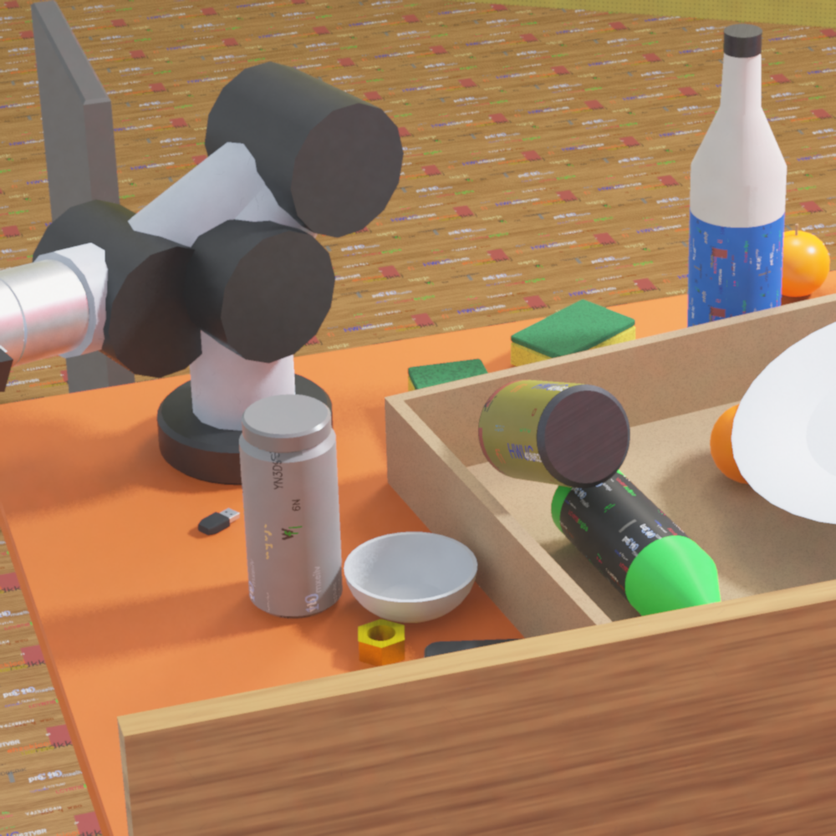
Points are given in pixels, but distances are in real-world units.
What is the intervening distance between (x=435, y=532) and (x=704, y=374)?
0.945 feet

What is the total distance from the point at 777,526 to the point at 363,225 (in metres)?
0.391

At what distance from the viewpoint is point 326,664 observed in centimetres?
190.0

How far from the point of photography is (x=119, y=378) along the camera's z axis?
3370 mm

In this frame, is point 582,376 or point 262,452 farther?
point 582,376

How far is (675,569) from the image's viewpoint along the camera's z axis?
6.187ft

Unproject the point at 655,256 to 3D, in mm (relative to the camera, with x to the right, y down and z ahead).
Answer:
(368, -251, 4221)

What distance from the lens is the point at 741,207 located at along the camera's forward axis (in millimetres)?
2152

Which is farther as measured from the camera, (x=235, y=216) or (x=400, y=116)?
(x=400, y=116)

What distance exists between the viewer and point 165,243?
6.757 ft

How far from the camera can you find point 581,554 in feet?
6.607

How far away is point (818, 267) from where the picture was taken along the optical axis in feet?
7.744

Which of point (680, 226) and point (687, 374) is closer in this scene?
point (687, 374)

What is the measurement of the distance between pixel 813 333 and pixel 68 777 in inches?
49.76

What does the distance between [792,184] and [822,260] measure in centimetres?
211.6

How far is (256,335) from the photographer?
6.786ft

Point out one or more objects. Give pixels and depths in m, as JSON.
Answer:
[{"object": "jar", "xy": [291, 506], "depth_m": 1.901}, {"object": "USB stick", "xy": [217, 522], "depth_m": 2.058}]

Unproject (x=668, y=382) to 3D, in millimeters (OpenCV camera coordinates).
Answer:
(200, -28, 2179)
